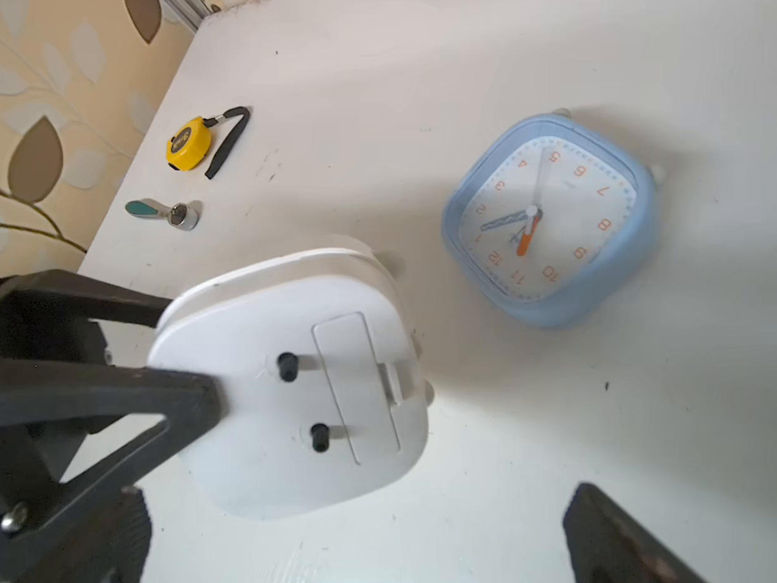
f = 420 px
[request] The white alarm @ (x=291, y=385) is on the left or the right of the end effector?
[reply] left
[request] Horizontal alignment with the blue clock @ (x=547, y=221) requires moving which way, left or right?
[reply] right
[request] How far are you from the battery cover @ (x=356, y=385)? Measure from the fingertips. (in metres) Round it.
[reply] roughly 0.05 metres
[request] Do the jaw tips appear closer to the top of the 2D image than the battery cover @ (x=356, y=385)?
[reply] no
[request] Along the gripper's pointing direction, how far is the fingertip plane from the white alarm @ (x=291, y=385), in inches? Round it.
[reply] roughly 2 inches
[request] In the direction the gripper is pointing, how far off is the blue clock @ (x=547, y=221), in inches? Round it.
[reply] roughly 6 inches
